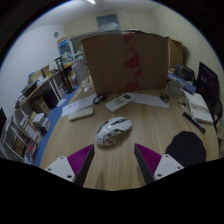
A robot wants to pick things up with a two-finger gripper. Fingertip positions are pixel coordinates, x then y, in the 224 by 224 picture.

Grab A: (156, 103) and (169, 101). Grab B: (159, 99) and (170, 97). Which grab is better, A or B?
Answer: B

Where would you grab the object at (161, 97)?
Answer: [[159, 100], [169, 96]]

